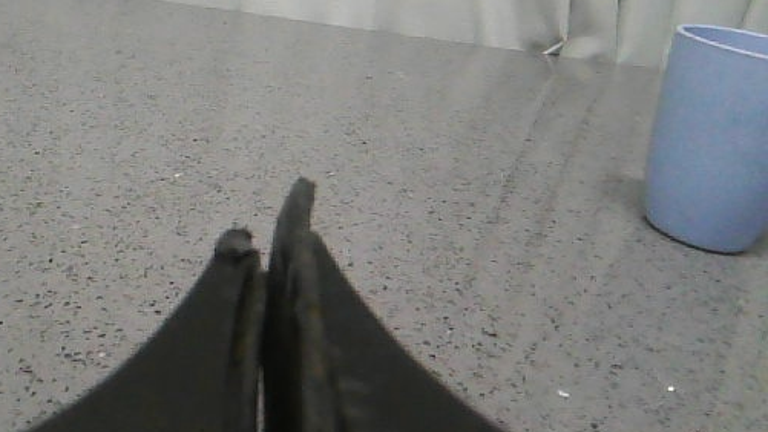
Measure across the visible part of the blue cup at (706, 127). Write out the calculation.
Physical span ≈ 12.0 cm
Edge pixels: (706, 25), (706, 248)
Span in pixels = 248 − 25 = 223 px
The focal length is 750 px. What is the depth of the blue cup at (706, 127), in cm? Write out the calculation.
Distance from the camera = focal length × physical span / span in pixels = 750 × 12.0 / 223 = 40.4 cm
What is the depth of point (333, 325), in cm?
8.7
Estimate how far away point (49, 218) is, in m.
0.330
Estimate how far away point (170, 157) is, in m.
0.411
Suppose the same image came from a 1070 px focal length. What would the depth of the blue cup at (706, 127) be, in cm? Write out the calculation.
Distance from the camera = focal length × physical span / span in pixels = 1070 × 12.0 / 223 = 57.6 cm
